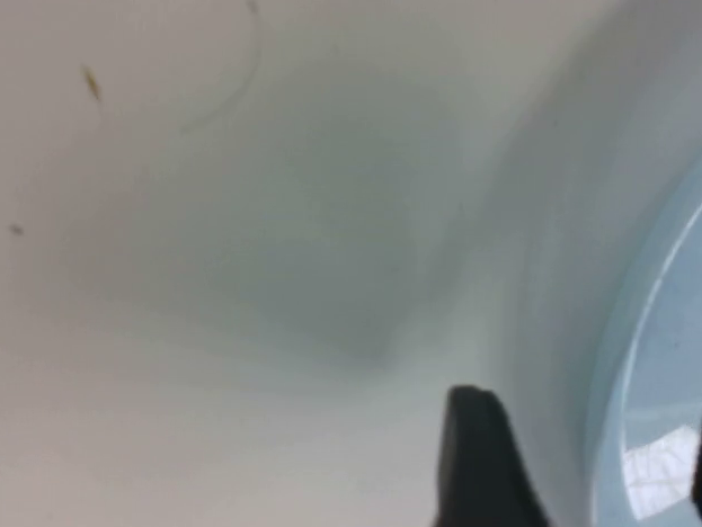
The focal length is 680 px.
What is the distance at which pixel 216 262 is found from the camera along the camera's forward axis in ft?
0.422

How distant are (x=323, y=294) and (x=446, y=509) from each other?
0.200 ft

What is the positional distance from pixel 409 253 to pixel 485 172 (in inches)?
0.83

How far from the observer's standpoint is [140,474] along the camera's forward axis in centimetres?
13.6

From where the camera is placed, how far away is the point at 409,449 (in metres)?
0.142

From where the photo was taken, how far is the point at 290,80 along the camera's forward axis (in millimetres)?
122

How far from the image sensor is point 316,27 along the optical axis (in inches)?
4.73

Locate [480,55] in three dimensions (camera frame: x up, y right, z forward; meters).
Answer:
(0.038, 0.024, 0.126)

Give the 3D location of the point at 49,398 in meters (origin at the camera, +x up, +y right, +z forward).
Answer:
(-0.026, -0.057, 0.131)

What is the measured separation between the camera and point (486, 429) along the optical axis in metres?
0.096

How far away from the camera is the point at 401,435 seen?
14.1cm

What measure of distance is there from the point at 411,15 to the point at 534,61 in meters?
0.024

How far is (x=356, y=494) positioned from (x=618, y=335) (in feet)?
0.208

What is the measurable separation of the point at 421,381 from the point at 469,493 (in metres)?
0.058

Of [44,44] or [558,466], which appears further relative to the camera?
[558,466]

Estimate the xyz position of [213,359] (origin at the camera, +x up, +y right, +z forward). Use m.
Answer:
(-0.019, -0.027, 0.133)

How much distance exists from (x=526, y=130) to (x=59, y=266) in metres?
0.090

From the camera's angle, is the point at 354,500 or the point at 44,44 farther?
the point at 354,500

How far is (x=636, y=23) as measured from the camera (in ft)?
0.418

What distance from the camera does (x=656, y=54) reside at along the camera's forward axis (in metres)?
0.127
